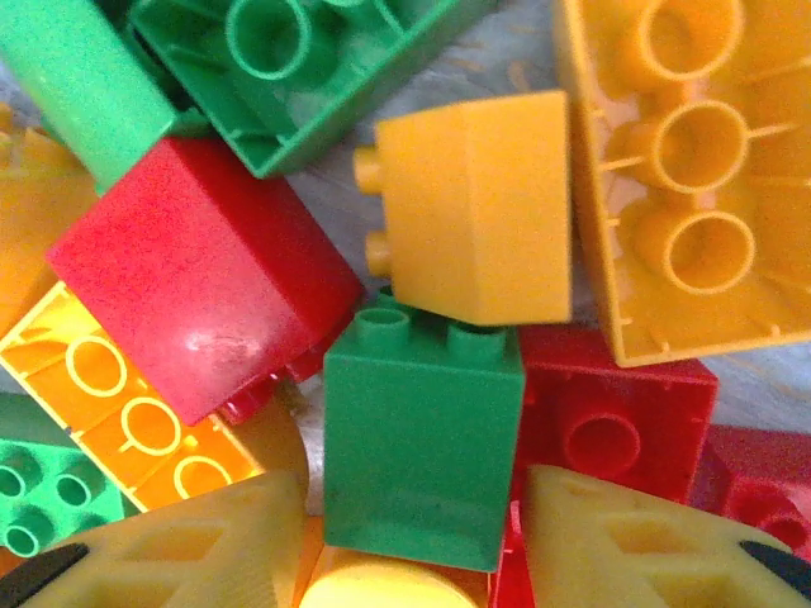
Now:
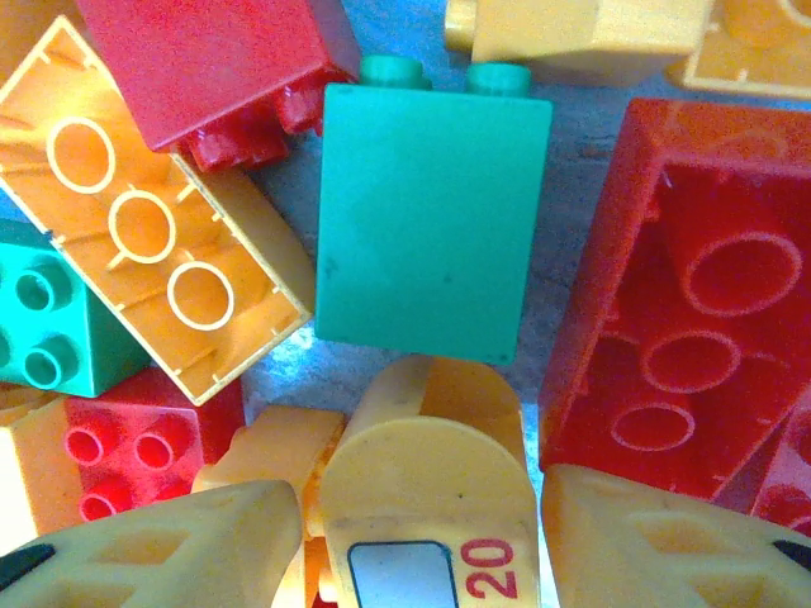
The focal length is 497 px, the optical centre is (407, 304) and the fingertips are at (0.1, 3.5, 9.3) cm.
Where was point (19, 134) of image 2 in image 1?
[40, 337]
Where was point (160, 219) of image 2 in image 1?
[166, 422]
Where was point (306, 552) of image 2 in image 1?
out of view
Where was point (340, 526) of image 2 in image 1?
out of view
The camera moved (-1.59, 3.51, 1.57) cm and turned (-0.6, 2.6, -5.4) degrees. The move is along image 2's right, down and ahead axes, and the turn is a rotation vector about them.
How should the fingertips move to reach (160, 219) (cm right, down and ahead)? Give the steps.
Same point in image 1: (166, 422)
Lens distortion: small
Without the rotation = (166, 422) rotated by (0.6, -2.6, 5.4) degrees = (128, 395)
Disparity in y = 395 - 219 = 176 px
Pixels from centre = 395 - 304 = 91 px
Depth = (focal length · move down - pixels from centre · move ahead) / disparity = (497 · 3.51 - 91 · 1.57) / 176 = (1744.47 - 142.87) / 176 = 1601.6 / 176 = 9.1 cm
Right of the camera = (x - centre x) · depth / focal length = (160 - 407) · 9.1 / 497 = -4.5 cm
Down from the camera = (y - centre y) · depth / focal length = (219 - 304) · 9.1 / 497 = -1.6 cm
Offset = (right, down, depth) - fingertips = (-4.5, -1.6, 9.1) - (0.1, 3.5, 9.3) = (-4.6, -5.1, -0.2) cm
Would the fingertips close on that exact spot? no
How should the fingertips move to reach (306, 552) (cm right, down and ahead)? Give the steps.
Same point in image 1: out of view, so can't triangulate
Estimated depth ≈ 9.5 cm
Right of the camera = (x - centre x) · depth / focal length = (306 - 407) · 9.5 / 497 = -1.9 cm
Down from the camera = (y - centre y) · depth / focal length = (552 - 304) · 9.5 / 497 = 4.7 cm
Offset = (right, down, depth) - fingertips = (-1.9, 4.7, 9.5) - (0.1, 3.5, 9.3) = (-2.0, 1.2, 0.2) cm
Would the fingertips close on that exact spot? maybe
